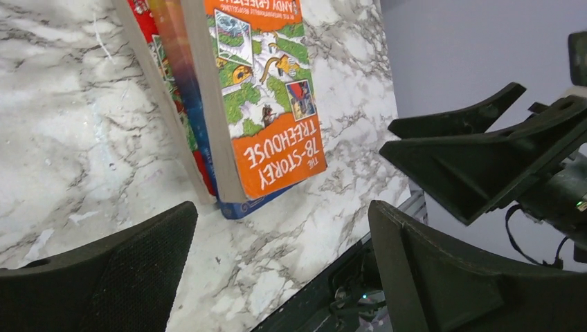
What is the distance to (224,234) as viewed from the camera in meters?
0.314

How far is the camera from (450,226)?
0.721 m

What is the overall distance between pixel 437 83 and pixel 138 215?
634 mm

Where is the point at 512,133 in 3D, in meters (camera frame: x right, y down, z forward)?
(0.135, -0.023, 0.186)

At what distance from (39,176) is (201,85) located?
13.0 centimetres

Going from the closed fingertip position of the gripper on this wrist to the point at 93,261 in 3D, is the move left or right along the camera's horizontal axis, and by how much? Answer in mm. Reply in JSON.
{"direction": "left", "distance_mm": 44}

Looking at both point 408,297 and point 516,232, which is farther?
point 516,232

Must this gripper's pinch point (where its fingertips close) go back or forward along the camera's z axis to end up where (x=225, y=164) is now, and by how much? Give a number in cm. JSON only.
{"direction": "forward", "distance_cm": 9.8}

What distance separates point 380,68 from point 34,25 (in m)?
0.554

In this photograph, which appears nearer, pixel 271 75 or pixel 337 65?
pixel 271 75

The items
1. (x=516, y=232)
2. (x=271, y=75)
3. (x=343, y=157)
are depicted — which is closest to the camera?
(x=271, y=75)

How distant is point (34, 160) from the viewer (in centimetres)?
20.2

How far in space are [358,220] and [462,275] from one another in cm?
45.5

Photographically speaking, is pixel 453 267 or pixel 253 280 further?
pixel 253 280

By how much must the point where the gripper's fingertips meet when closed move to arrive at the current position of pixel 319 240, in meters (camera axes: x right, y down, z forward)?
(0.041, 0.083, 0.283)

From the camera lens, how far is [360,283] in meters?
0.486

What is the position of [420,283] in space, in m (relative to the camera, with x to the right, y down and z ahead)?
(0.038, 0.035, 0.091)

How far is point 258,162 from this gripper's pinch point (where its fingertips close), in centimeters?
11.3

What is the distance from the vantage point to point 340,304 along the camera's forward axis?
442mm

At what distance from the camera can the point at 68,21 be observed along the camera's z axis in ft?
0.726

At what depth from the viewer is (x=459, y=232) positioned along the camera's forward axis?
70.8cm

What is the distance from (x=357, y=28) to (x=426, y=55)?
19.3 cm

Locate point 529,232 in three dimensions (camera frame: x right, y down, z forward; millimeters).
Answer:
(480, 127, 610)

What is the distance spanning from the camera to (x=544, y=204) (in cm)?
22.8

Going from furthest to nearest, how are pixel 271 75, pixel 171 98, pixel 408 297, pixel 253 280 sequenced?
pixel 253 280
pixel 271 75
pixel 171 98
pixel 408 297

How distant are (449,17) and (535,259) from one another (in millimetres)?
528

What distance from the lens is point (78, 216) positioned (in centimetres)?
21.9
